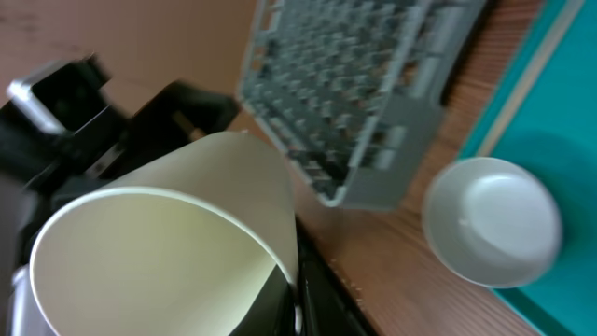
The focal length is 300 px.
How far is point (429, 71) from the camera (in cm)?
33.8
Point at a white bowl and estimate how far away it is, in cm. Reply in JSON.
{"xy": [492, 225], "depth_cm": 31.5}
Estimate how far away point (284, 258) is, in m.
0.076
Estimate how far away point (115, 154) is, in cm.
24.3
